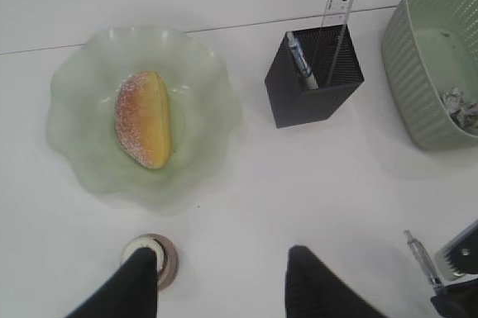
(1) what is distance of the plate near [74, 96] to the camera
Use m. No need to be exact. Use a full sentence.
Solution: Looking through the camera, the plate near [74, 96] is about 0.48 m away.
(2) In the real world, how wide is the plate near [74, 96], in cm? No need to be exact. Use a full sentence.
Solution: The true width of the plate near [74, 96] is 22 cm.
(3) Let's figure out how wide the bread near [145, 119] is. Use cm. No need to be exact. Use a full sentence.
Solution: The span of the bread near [145, 119] from edge to edge is 6 cm.
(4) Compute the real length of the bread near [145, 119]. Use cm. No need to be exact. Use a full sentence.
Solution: The estimated length of the bread near [145, 119] is 11 cm.
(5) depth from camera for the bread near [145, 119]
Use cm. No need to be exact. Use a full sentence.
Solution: The distance between the lens and the bread near [145, 119] is 45 cm.
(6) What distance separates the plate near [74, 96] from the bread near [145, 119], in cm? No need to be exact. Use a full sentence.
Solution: The Euclidean distance from the plate near [74, 96] to the bread near [145, 119] measures 10 cm.
